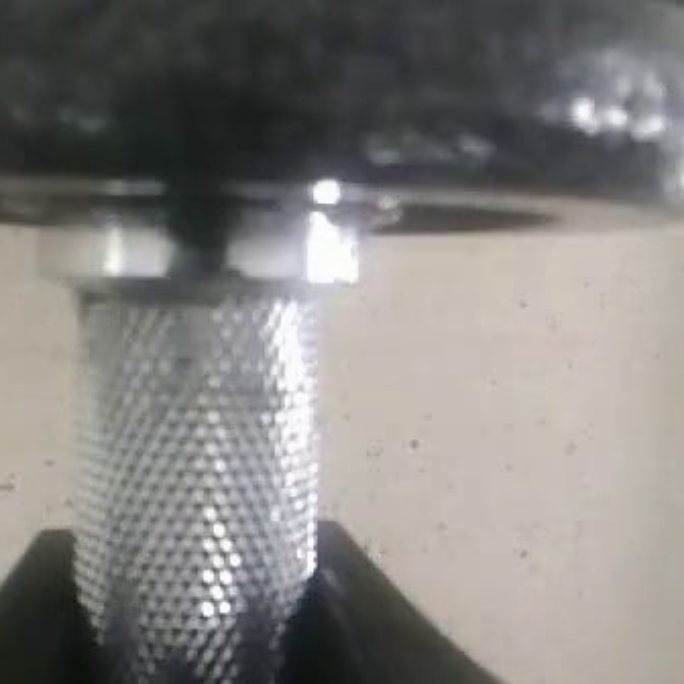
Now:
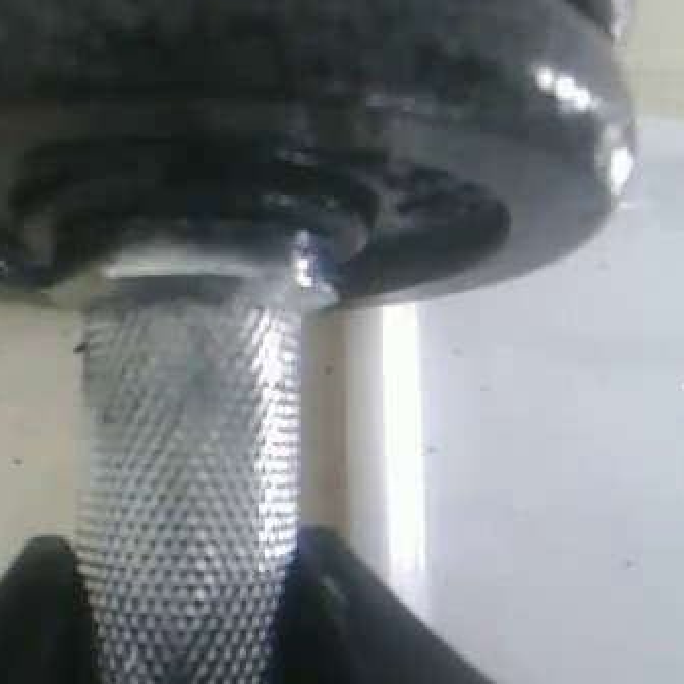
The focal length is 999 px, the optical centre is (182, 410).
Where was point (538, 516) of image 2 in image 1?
out of view
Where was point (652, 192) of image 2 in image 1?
out of view
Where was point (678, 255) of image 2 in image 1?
out of view
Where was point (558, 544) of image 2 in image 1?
out of view
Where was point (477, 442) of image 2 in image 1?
out of view
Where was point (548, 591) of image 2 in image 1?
out of view
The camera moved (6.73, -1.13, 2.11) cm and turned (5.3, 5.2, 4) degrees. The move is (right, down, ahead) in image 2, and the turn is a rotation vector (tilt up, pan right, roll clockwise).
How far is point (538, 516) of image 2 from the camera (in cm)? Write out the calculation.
Same point in image 1: out of view, so can't triangulate
Depth by eye ~ 18.9 cm
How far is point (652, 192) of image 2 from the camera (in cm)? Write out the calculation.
Same point in image 1: out of view, so can't triangulate
Depth by eye ~ 20.7 cm
